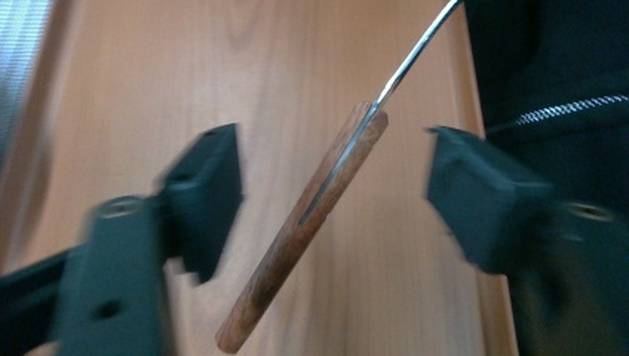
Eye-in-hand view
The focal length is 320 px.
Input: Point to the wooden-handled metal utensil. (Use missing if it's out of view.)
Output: [312, 223]
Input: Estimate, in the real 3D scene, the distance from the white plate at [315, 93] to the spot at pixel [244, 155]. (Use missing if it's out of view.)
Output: missing
